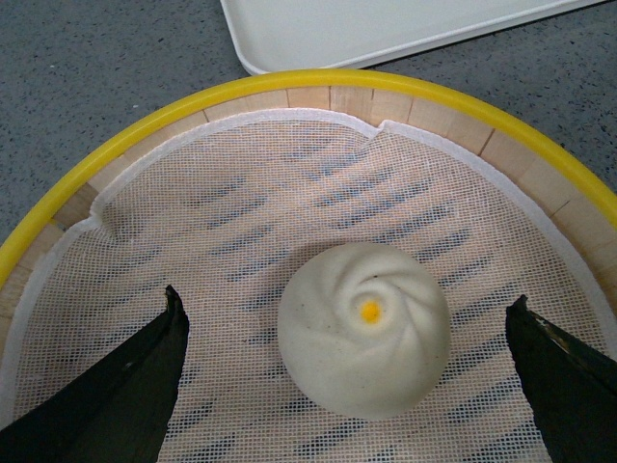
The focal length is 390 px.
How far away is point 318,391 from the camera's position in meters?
0.116

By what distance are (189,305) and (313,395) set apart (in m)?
0.064

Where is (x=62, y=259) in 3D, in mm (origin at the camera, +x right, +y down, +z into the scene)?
(-93, 8, 144)

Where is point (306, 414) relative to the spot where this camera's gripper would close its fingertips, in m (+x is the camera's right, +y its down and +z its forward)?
(-0.010, 0.040, 0.032)

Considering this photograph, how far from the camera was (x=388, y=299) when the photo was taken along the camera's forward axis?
11.1cm

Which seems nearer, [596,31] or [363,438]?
[363,438]

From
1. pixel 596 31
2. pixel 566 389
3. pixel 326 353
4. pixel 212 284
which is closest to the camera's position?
pixel 566 389

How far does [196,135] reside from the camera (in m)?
0.158

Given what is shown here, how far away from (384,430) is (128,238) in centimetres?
12.4

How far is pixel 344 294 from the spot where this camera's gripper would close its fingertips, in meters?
0.014

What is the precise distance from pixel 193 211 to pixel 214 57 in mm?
135

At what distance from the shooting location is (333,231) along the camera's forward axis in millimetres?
163

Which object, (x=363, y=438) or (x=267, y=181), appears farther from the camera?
(x=267, y=181)

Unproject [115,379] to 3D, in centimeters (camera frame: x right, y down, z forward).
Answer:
(-3.5, 2.6, 7.0)

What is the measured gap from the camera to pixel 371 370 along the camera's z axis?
0.108 m

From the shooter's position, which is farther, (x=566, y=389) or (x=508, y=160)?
(x=508, y=160)

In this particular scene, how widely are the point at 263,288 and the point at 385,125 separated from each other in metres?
0.084

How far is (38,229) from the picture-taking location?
0.441 ft

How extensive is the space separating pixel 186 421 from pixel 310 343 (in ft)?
0.192

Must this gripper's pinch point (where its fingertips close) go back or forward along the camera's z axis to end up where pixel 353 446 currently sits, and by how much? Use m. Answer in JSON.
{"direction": "forward", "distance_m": 0.027}

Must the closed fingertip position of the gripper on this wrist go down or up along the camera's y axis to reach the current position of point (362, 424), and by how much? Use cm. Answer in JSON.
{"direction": "down", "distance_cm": 4.3}

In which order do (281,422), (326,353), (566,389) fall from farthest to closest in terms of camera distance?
(281,422), (326,353), (566,389)

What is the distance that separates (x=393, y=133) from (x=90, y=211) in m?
0.126

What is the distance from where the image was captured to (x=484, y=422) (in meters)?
0.128

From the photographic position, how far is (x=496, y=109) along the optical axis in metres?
0.142

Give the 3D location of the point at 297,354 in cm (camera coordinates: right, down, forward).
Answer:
(-0.3, 3.6, 11.8)

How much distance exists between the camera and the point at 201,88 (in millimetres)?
238
